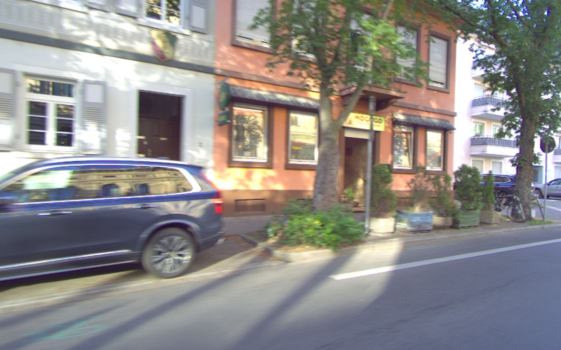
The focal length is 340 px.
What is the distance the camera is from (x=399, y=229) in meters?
8.89

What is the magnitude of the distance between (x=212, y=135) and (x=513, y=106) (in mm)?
11217

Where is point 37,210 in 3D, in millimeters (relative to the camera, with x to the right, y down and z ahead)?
(-3004, 415, 4164)

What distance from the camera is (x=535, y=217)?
1238 centimetres

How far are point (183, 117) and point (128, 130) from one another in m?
1.48

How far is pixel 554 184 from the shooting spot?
24.6m

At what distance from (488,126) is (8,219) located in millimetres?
28564

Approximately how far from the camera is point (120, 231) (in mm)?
4705

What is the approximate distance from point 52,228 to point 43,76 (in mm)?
5439

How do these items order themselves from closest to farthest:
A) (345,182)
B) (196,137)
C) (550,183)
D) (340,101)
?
1. (196,137)
2. (340,101)
3. (345,182)
4. (550,183)

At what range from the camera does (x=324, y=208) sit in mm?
7574

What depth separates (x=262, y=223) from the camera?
9.37m

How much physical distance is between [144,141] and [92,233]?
6.97 m

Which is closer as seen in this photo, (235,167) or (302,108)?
(235,167)

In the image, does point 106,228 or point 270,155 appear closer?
point 106,228

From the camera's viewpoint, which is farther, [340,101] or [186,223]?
[340,101]

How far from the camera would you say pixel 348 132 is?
497 inches

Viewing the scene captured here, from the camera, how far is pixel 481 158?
24792 millimetres

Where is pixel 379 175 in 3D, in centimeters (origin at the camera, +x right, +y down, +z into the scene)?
(246, 0, 835)

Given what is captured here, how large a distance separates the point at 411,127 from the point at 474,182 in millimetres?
4772

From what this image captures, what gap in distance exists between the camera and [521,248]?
7.51m

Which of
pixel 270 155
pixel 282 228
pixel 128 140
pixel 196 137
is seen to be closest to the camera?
pixel 282 228

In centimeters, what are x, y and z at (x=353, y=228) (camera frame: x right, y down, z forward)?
(156, 112, 724)
